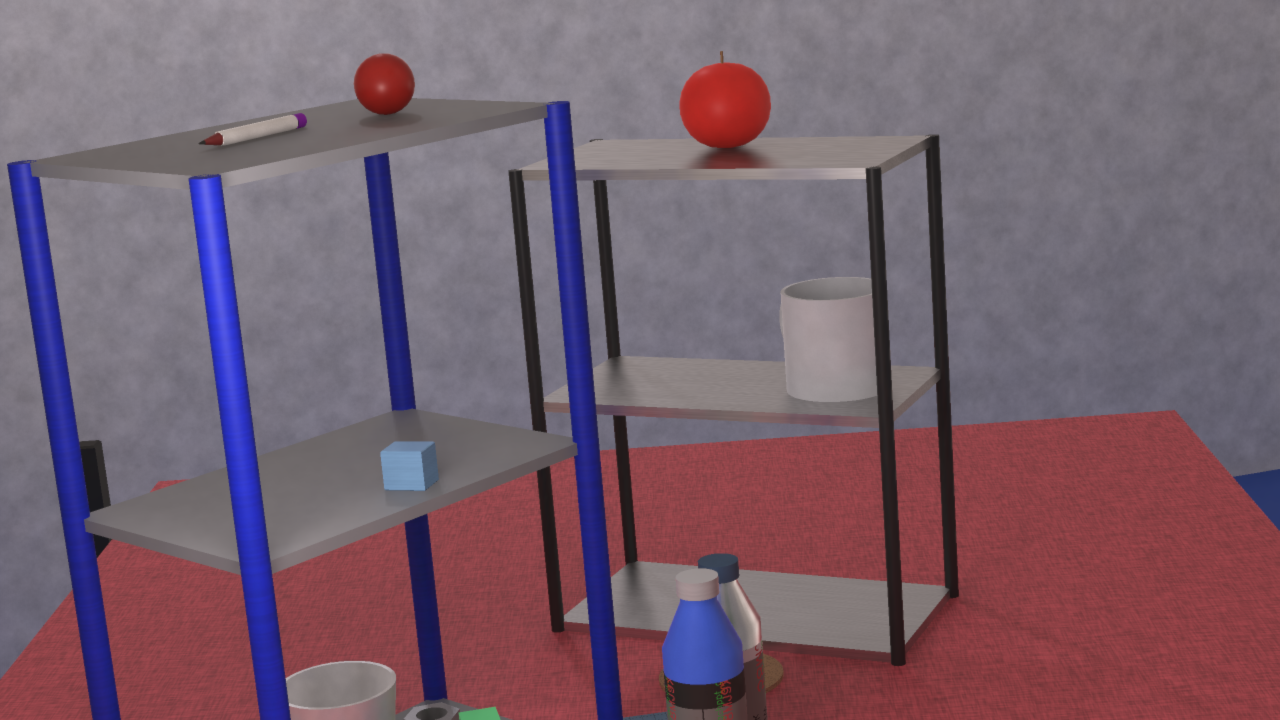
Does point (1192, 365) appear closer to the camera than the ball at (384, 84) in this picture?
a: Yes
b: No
b: No
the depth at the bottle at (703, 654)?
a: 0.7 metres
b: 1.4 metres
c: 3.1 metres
b: 1.4 metres
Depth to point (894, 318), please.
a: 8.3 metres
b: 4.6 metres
b: 4.6 metres
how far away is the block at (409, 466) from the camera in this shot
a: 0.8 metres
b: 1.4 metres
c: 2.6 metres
b: 1.4 metres
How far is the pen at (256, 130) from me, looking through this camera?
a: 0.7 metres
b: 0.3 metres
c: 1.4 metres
c: 1.4 metres
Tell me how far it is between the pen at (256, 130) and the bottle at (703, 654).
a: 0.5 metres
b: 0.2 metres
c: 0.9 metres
a: 0.5 metres
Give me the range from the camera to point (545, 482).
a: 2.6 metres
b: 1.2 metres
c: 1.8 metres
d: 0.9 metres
c: 1.8 metres
